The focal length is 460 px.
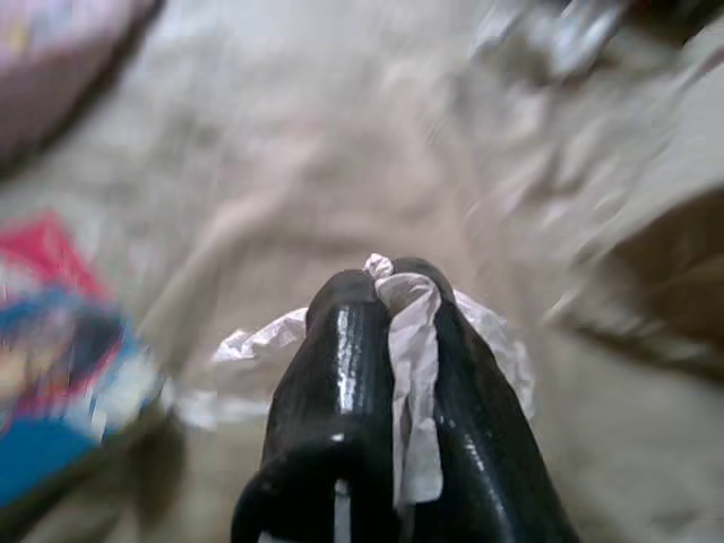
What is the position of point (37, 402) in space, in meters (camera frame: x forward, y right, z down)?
(0.170, -0.122, 0.049)

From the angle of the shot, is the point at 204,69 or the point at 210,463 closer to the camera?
the point at 210,463

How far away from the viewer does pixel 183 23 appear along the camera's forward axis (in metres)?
0.448

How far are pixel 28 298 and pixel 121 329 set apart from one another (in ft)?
0.168

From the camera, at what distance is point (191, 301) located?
0.752 ft

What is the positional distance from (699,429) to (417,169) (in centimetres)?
22.6

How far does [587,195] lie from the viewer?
1.139 ft

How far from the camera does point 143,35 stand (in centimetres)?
41.3

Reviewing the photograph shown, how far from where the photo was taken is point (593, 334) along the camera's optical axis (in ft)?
0.799

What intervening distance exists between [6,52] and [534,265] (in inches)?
14.36

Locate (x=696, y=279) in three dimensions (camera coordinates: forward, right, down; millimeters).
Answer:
(240, 178, 5)

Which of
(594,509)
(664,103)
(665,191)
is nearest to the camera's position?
(594,509)

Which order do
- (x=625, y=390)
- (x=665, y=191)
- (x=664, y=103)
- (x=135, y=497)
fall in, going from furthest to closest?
1. (x=664, y=103)
2. (x=665, y=191)
3. (x=625, y=390)
4. (x=135, y=497)

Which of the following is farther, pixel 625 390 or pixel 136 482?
pixel 625 390

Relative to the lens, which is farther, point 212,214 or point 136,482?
point 212,214

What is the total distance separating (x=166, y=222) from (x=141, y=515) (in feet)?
0.534

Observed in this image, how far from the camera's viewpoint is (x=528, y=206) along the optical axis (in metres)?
0.322

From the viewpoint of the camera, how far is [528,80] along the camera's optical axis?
0.474m

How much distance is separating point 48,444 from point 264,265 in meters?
0.126

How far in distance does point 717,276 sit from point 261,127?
30.5 centimetres

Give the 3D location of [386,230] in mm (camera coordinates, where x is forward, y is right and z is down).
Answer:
(285, 15, -25)

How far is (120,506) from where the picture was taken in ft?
0.514

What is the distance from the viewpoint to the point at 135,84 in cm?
35.8
